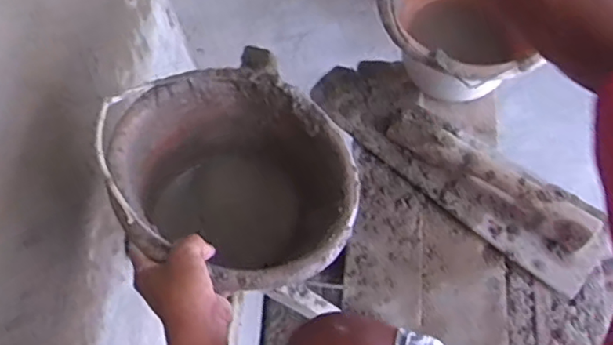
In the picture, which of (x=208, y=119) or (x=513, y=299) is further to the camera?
(x=513, y=299)

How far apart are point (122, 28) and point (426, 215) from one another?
0.533 meters

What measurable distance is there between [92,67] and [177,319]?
1.412ft

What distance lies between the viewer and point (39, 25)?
2.067 ft

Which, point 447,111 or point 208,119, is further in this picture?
point 447,111

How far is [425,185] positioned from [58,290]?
528mm

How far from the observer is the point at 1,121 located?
563mm

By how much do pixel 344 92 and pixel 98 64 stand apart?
0.373 meters

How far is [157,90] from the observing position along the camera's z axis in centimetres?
62.9

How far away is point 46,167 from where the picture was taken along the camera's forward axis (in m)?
0.672

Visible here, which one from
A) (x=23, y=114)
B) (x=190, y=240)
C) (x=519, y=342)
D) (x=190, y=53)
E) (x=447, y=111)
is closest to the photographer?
(x=190, y=240)

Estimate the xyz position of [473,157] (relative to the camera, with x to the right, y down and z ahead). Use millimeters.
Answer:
(236, -21, 840)

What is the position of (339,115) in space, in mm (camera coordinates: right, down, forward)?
(53, -90, 937)

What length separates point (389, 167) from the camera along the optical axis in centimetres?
91.2

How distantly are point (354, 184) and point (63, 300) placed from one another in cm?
39.3

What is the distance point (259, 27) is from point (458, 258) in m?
0.601

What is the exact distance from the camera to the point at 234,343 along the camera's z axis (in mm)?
855

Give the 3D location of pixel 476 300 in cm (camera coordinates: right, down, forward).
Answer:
(24.6, 18.5, 85.4)

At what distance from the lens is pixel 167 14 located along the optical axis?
109.4 centimetres

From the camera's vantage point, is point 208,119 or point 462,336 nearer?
point 208,119

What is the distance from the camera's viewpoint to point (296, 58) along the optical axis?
126.1cm

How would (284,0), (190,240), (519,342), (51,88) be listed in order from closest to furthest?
(190,240) < (51,88) < (519,342) < (284,0)

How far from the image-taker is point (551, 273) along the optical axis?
84.9 cm
